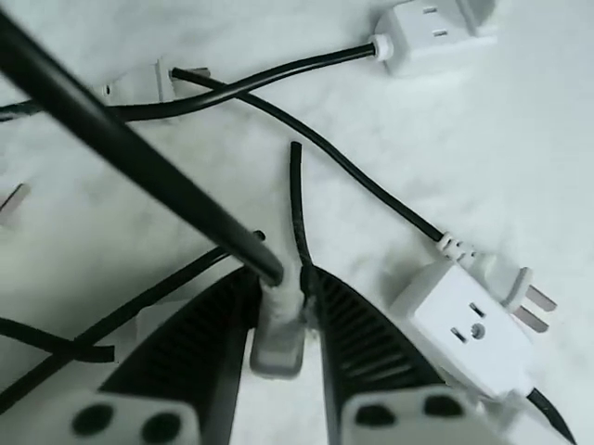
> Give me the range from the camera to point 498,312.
About 0.153 m.
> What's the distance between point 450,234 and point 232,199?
0.090 m
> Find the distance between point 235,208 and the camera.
Looks like 0.164 m.
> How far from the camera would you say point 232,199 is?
Estimated at 0.165 m.
